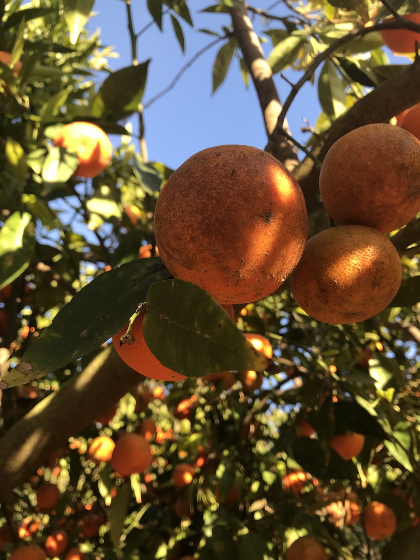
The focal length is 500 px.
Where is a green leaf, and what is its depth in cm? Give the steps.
Position in the image: (194, 332)
Edge pixels: (147, 299), (262, 370)
Size in pixels = sqrt((262 - 147)^2 + (370 - 299)^2) = 135 px
True size: about 5.8 cm
Depth = focal length * true size / size in pixels = 500 * 5.8 / 135 = 21.5 cm
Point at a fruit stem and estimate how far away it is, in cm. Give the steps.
Position in the image: (131, 322)
Edge pixels: (121, 345), (141, 303)
Size in pixels = sqrt((141 - 121)^2 + (345 - 303)^2) = 47 px
True size: about 2.3 cm
Depth = focal length * true size / size in pixels = 500 * 2.3 / 47 = 24.5 cm
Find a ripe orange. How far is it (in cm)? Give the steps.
Position in the image: (232, 222)
Edge pixels: (204, 149), (260, 298)
Size in pixels = sqrt((260 - 204)^2 + (298 - 149)^2) = 159 px
True size: about 8.1 cm
Depth = focal length * true size / size in pixels = 500 * 8.1 / 159 = 25.5 cm
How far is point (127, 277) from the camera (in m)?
0.30
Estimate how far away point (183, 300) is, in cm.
21.5
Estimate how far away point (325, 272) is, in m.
0.28
